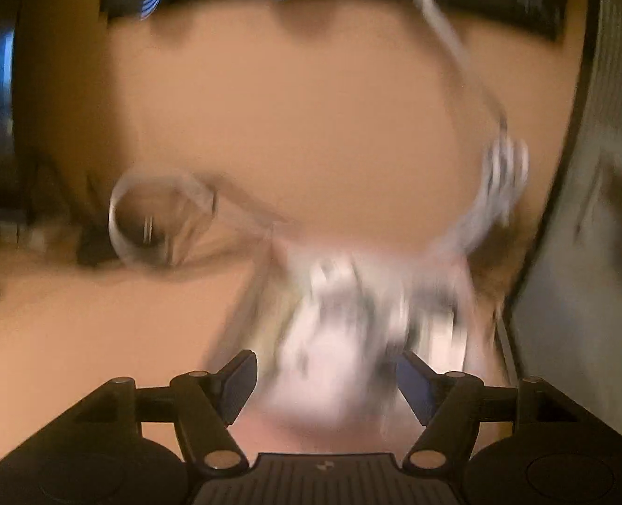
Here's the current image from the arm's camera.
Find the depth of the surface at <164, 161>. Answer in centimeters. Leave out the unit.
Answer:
38.5
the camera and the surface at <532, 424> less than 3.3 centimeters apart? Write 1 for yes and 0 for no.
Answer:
0
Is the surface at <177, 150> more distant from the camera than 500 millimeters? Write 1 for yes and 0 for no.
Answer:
0
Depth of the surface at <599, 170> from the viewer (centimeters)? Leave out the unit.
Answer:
20.8
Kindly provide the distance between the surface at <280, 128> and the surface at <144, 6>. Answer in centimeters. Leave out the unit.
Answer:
21.7
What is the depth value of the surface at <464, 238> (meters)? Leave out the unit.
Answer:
0.314
